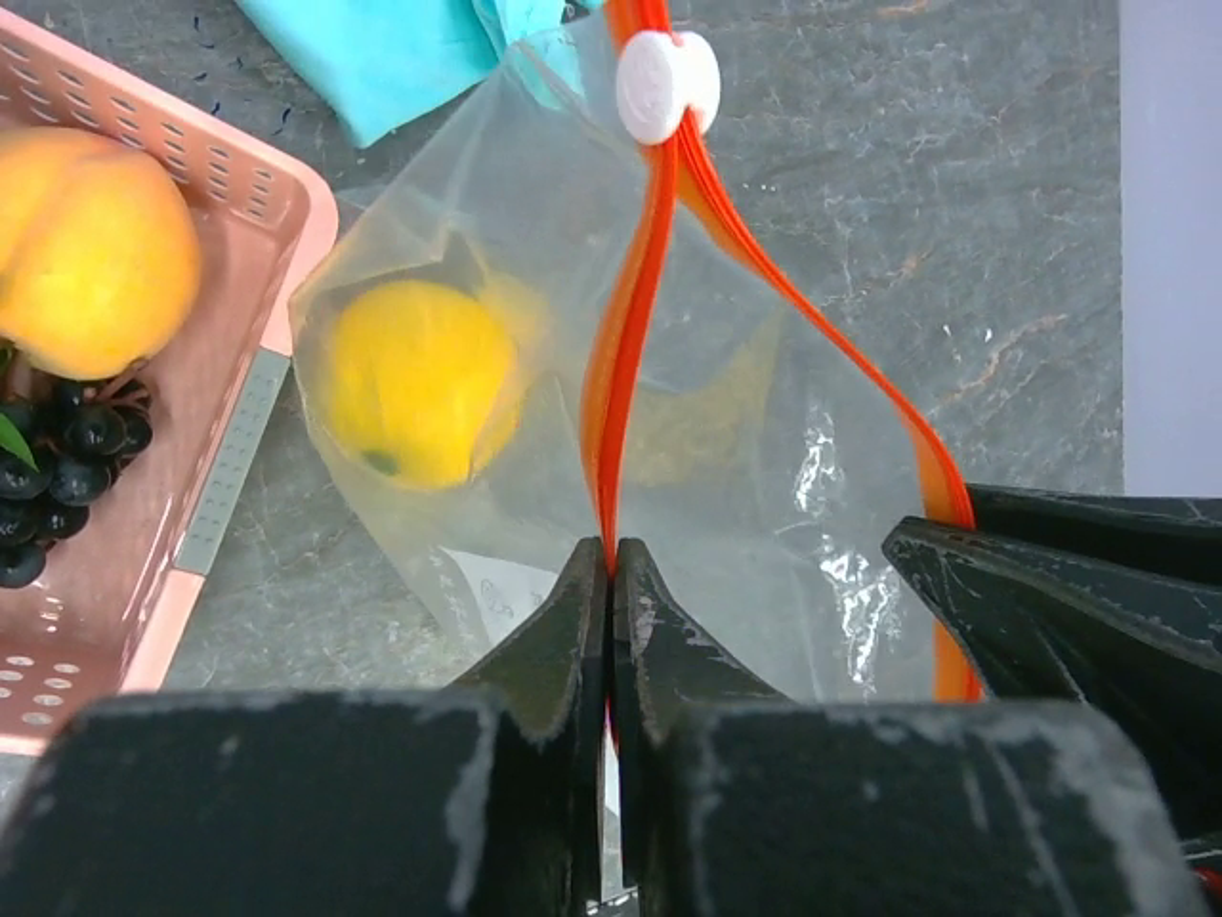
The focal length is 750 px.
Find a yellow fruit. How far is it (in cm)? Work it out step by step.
Pixel: (100, 243)
Endpoints: (101, 138), (101, 377)
Size in the image = 377 - 138 = 239 px
Physical size ≈ 8.1 cm
Distance from the camera = focal length * physical size / size in the image = 750 * 8.1 / 239 = 25.4 cm
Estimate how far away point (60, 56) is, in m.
0.223
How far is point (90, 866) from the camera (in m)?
0.029
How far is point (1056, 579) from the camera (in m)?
0.145
